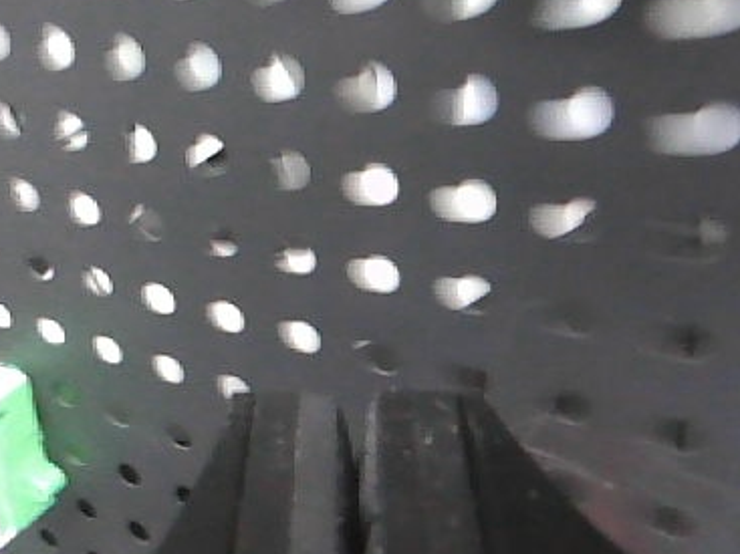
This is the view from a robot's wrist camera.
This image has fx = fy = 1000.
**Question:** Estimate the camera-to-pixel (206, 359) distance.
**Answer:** It's roughly 0.19 meters from the lens.

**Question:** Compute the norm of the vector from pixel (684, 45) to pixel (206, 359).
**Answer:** I get 0.11 meters.

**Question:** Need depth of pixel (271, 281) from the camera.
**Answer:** About 0.18 meters.

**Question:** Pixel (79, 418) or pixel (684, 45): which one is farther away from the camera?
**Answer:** I'd go with pixel (79, 418).

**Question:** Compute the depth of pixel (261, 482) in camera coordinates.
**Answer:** 0.10 meters or so.

